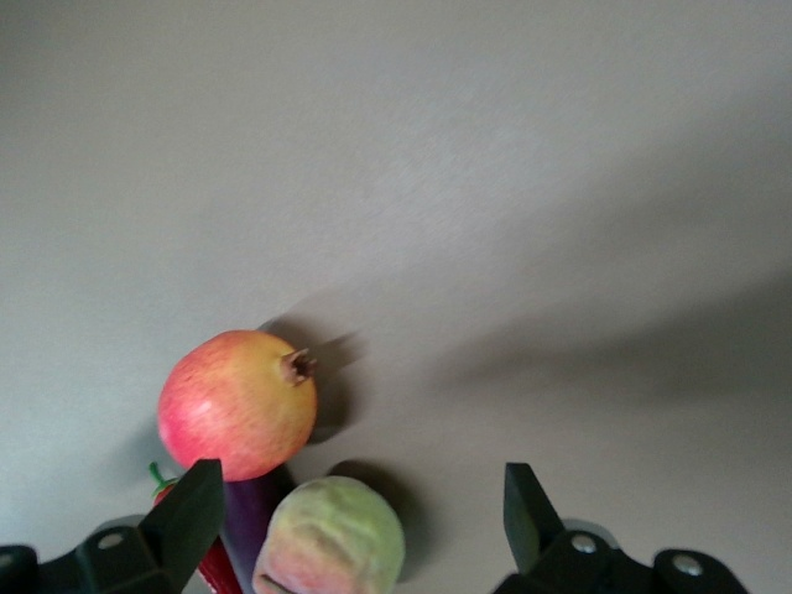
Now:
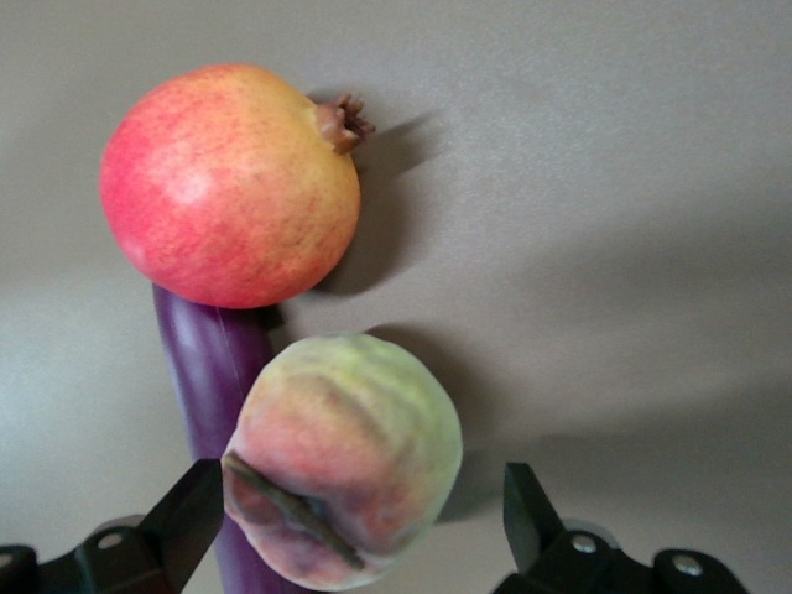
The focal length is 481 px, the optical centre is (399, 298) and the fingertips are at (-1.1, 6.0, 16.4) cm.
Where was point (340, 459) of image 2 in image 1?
[327, 579]
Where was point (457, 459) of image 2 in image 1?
[400, 559]
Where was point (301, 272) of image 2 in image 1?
[285, 458]
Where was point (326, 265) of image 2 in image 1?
[300, 446]
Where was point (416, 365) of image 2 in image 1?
[370, 501]
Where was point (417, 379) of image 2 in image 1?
[371, 515]
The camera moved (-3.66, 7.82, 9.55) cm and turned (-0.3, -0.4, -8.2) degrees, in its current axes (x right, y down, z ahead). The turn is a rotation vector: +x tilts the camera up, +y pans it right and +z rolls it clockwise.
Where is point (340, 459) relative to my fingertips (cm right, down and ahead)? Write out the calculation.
Match in image 1: (327, 579)
Lens distortion: small
With the camera's turn undone = (327, 579) rotated by (0.3, 0.4, 8.2) degrees = (292, 562)
Shift in y = 562 − 459 = 103 px
Pixels from centre = 562 − 298 = 264 px
Depth = (focal length × move down − pixels from centre × move ahead) / shift = (481 × 7.82 − 264 × 9.55) / 103 = (3761.42 − 2521.2) / 103 = 1240.22 / 103 = 12.0 cm
Right of the camera = (x − centre x) × depth / focal length = (340 − 399) × 12.0 / 481 = -1.5 cm
Down from the camera = (y − centre y) × depth / focal length = (459 − 298) × 12.0 / 481 = 4.0 cm
From the fingertips = (right, down, depth) − fingertips = (-1.5, 4.0, 12.0) − (-1.1, 6.0, 16.4) = (-0.4, -2.0, -4.4) cm
Between the fingers? no
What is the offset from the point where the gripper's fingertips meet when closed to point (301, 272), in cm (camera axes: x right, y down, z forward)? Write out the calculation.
Match in image 1: (285, 458)
Lens distortion: small
With the camera's turn undone = (285, 458) rotated by (0.3, 0.4, 8.2) degrees = (267, 437)
Shift in y = 437 − 272 = 165 px
Pixels from centre = 437 − 298 = 139 px
Depth = (focal length × move down − pixels from centre × move ahead) / shift = (481 × 7.82 − 139 × 9.55) / 165 = (3761.42 − 1327.45) / 165 = 2433.97 / 165 = 14.8 cm
Right of the camera = (x − centre x) × depth / focal length = (301 − 399) × 14.8 / 481 = -3.0 cm
Down from the camera = (y − centre y) × depth / focal length = (272 − 298) × 14.8 / 481 = -0.8 cm
From the fingertips = (right, down, depth) − fingertips = (-3.0, -0.8, 14.8) − (-1.1, 6.0, 16.4) = (-1.9, -6.8, -1.6) cm
Between the fingers? no
